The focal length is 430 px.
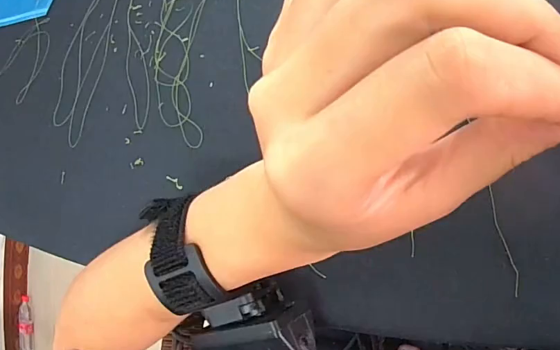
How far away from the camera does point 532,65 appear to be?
67 mm

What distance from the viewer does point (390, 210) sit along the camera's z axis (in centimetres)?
11.0

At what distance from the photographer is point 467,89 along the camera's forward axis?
0.065m

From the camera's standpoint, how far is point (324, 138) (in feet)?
0.267

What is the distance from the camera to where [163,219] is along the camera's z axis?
20.1 cm

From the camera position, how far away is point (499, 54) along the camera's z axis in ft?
0.213

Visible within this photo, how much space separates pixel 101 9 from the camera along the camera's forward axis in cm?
34.7
